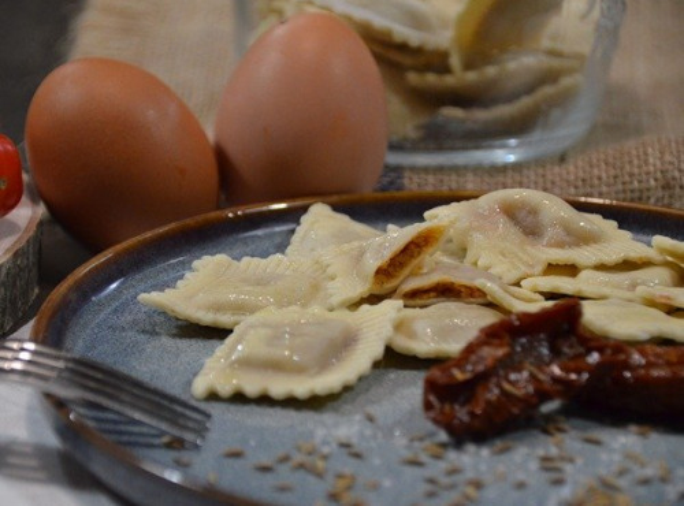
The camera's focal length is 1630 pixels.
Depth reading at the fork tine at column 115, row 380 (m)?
0.300 m.
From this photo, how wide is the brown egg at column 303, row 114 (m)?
0.045 m.
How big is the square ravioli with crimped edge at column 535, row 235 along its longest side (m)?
0.055 m.
